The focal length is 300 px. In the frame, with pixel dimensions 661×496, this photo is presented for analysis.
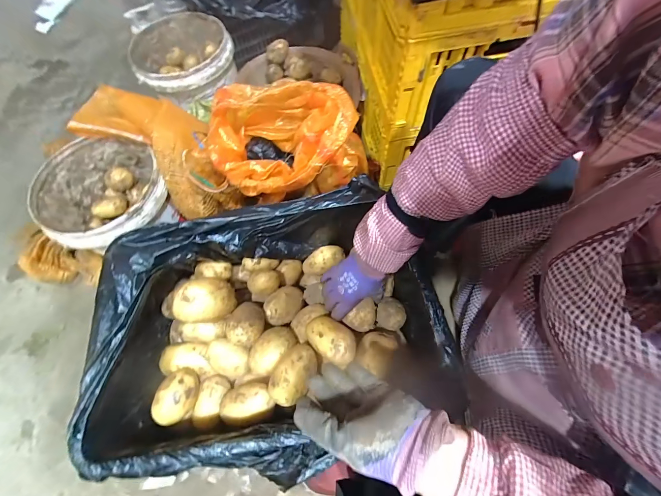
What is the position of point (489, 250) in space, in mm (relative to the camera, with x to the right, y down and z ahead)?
(238, 4, 447)

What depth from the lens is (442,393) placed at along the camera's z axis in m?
0.520

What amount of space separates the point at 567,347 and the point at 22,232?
1210 millimetres

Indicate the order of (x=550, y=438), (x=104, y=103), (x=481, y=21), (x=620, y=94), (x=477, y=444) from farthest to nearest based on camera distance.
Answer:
(x=104, y=103)
(x=481, y=21)
(x=550, y=438)
(x=477, y=444)
(x=620, y=94)

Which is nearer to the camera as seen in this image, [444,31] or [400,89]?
[444,31]

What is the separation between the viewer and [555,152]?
0.767ft

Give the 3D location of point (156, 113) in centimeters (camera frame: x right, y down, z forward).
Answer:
(-38.8, -29.9, 66.4)

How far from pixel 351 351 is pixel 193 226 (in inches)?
13.72

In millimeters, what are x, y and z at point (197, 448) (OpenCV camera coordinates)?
(-174, 261, 390)

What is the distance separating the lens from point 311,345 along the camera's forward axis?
0.521 metres

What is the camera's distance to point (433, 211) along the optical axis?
0.350 metres

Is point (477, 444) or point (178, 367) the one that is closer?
point (477, 444)

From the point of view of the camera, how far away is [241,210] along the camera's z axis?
20.50 inches

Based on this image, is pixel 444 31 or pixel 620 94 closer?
pixel 620 94

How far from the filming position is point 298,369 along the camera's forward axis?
48.1 centimetres

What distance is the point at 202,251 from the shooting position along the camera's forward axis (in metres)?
0.521

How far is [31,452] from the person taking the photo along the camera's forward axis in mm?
633

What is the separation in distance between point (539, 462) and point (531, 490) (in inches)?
1.12

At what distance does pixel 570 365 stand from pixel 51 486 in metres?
0.931

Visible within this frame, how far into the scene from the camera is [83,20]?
141.6cm

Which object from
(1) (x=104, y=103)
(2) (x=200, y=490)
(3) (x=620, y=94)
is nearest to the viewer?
(3) (x=620, y=94)

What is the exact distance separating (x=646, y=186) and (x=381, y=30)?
0.578 m

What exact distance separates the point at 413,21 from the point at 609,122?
0.385 metres
